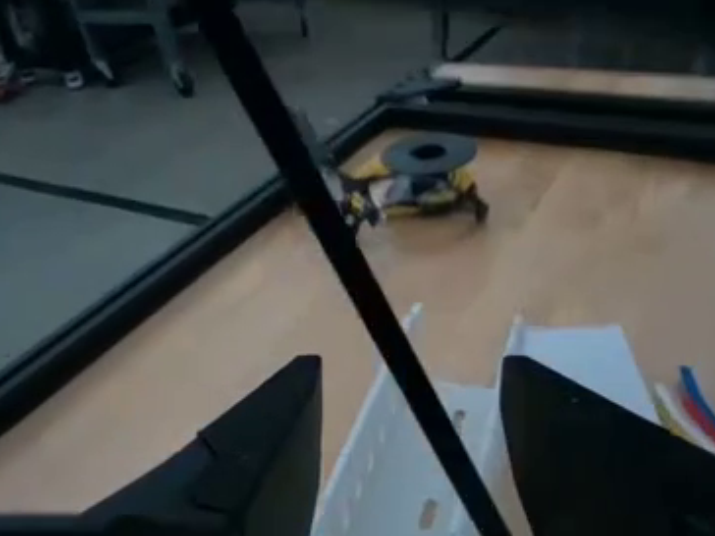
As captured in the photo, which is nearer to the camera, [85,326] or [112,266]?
[85,326]

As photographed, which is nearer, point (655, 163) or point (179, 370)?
point (179, 370)

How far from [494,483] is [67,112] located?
11.399 ft

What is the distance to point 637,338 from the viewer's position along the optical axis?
0.314 metres

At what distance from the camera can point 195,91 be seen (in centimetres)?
328.1

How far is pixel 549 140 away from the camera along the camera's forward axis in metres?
0.512

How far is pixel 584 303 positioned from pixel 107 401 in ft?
0.839

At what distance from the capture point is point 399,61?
3207 millimetres

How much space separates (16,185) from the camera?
8.352 ft

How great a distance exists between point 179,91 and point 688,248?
3226 mm

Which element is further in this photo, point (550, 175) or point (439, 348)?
point (550, 175)

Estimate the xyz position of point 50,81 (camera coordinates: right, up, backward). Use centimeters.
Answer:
(-179.4, 108.9, -371.1)

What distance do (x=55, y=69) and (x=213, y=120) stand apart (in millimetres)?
1360

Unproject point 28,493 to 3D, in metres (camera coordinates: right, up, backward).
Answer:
(-0.146, -0.100, -0.278)

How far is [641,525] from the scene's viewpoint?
6.4cm

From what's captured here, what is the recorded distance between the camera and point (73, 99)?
342.5cm

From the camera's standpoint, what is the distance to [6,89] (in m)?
3.559
